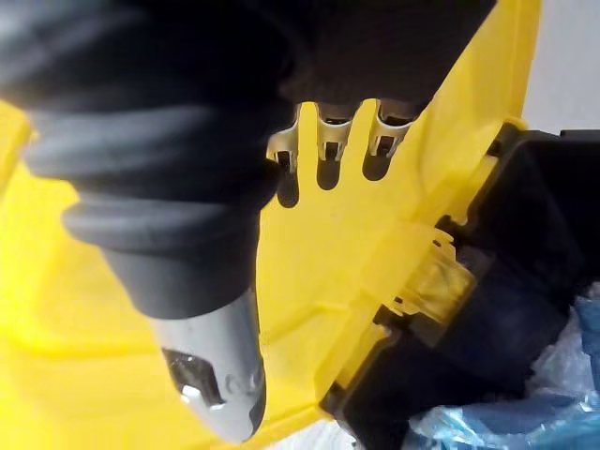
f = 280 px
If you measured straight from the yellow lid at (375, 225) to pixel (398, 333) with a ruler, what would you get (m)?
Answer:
0.118 metres.
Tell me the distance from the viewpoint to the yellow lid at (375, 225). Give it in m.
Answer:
0.274 metres.
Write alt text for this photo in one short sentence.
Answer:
A dark robot gripper with a grey tip hangs in front of a yellow lid hinged to a black container.
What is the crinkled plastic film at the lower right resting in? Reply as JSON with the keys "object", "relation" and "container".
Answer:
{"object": "crinkled plastic film", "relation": "in", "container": "black bin"}
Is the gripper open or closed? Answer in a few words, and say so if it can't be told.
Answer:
Can't tell from this view.
